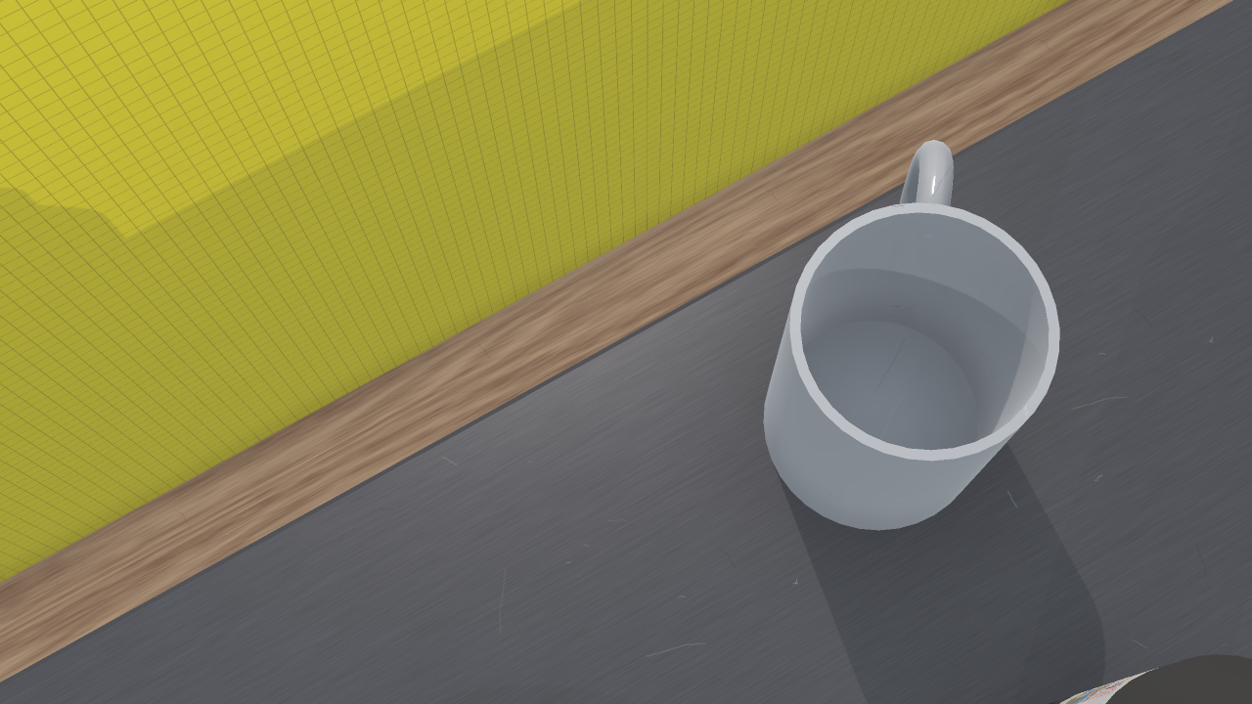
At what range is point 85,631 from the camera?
132.7 centimetres

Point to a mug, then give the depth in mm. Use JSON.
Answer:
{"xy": [908, 357], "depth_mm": 576}

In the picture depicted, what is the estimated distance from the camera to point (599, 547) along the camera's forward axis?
1.847 ft

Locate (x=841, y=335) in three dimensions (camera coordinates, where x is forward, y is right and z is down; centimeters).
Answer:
(57.8, 7.4, -0.6)

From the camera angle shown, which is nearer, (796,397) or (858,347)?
(796,397)

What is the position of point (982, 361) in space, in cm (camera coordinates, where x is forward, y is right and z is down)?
(54.8, 11.5, 0.3)

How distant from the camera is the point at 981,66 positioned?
145.1cm

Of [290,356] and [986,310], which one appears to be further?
[290,356]

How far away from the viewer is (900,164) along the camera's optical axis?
56.19 inches

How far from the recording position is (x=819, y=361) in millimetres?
576

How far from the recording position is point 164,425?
1226mm

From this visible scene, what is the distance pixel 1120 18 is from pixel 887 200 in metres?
0.959

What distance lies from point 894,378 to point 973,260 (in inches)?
3.28

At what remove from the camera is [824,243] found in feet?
1.563

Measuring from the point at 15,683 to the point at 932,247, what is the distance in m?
0.326

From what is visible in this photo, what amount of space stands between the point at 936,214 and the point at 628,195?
2.764ft

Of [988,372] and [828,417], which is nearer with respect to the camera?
[828,417]

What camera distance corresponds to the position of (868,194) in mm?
1420
